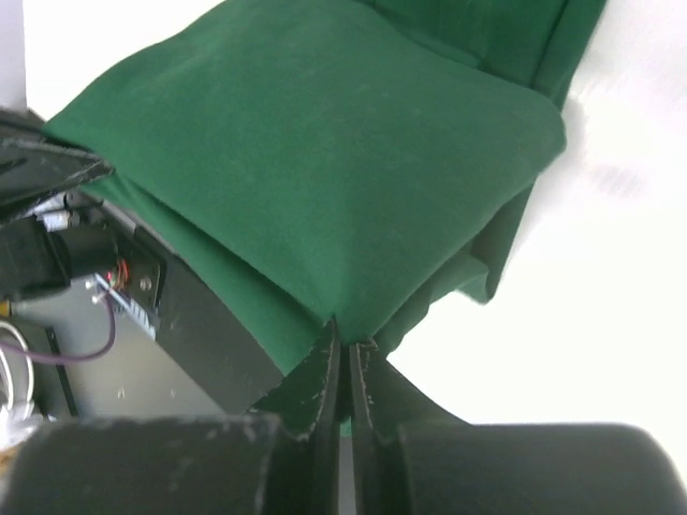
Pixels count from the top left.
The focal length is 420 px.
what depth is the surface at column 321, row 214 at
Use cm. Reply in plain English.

The surface at column 321, row 214 sits 14.1 centimeters from the camera.

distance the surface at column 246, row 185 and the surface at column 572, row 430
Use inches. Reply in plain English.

The Euclidean distance from the surface at column 246, row 185 to the surface at column 572, row 430 measures 5.7 inches.

